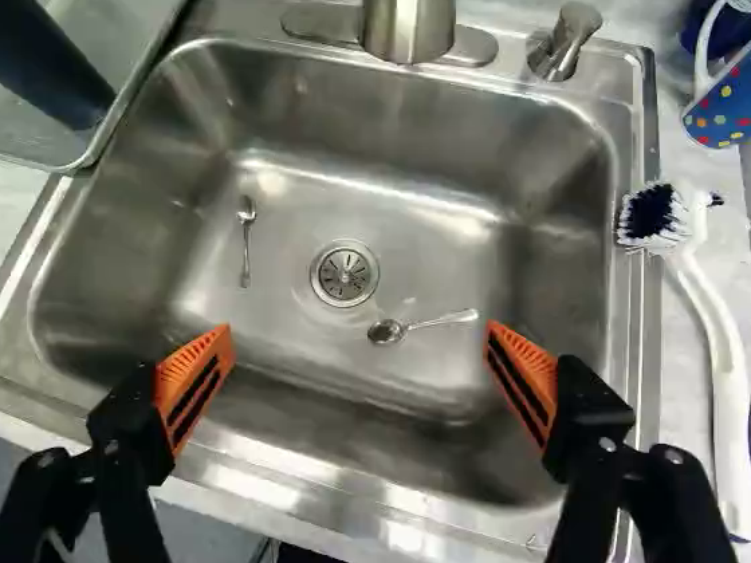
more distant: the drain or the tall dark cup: the drain
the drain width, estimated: 11.6cm
